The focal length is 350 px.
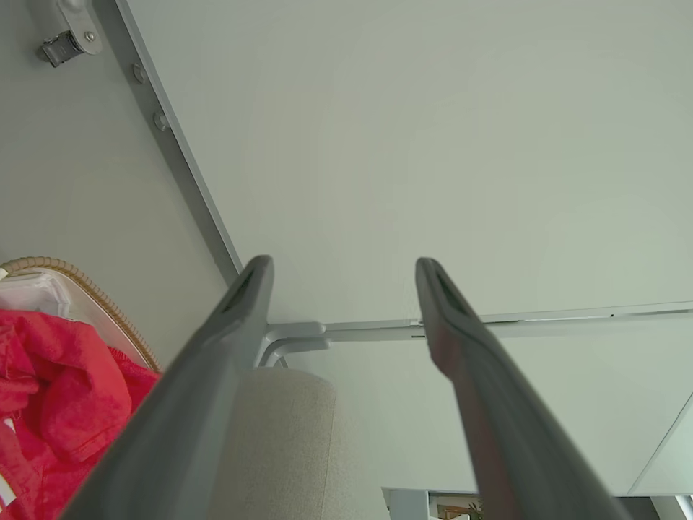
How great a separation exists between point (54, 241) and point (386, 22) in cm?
63.0

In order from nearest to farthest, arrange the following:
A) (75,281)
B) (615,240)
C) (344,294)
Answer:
(75,281), (615,240), (344,294)

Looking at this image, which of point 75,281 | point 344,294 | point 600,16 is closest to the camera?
point 75,281

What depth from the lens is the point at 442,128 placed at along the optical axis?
668 millimetres

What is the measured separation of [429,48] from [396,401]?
3.199ft

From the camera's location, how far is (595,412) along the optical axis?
1.001 metres

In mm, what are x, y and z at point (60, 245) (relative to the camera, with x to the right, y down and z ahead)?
(-441, -24, 514)

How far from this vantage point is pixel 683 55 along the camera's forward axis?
1.743ft

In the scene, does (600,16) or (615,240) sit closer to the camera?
(600,16)

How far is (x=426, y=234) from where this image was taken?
31.36 inches

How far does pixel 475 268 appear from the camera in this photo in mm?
832

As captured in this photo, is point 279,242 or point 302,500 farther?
point 279,242

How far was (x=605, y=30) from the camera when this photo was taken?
1.761 feet

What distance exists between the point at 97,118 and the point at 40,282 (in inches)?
15.30

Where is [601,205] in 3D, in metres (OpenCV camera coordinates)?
(0.498, -0.106, 0.687)

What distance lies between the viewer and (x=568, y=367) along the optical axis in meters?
0.915

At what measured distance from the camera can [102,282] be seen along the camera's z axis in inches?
22.72

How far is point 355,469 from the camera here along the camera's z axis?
658mm

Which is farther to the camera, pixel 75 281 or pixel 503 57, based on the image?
pixel 503 57

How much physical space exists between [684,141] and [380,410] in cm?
102.4

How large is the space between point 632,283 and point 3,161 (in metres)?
1.179

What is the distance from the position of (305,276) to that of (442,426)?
73.6 centimetres

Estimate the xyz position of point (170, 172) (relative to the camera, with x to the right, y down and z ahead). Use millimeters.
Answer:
(-403, -202, 794)
